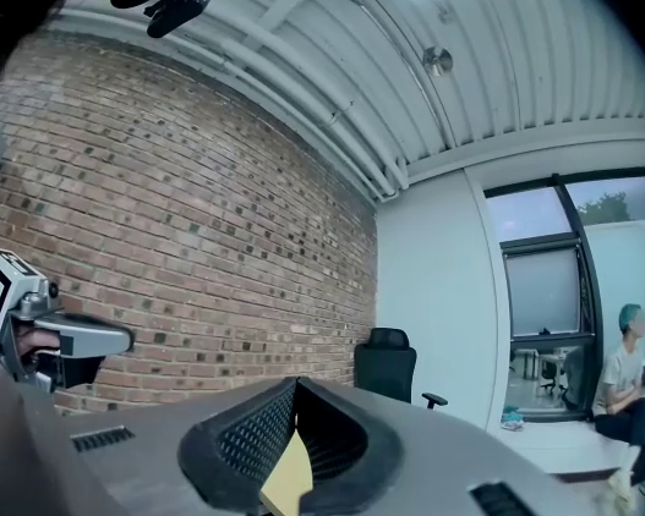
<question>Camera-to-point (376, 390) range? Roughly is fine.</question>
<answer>It's about 47 inches away.</answer>
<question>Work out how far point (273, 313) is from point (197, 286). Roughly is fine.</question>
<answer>~16 inches</answer>
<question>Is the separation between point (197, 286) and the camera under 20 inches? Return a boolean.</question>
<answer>false</answer>
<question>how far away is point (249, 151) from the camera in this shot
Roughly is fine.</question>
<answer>39 inches.</answer>
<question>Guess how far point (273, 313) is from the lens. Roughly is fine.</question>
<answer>Depth: 35 inches.</answer>
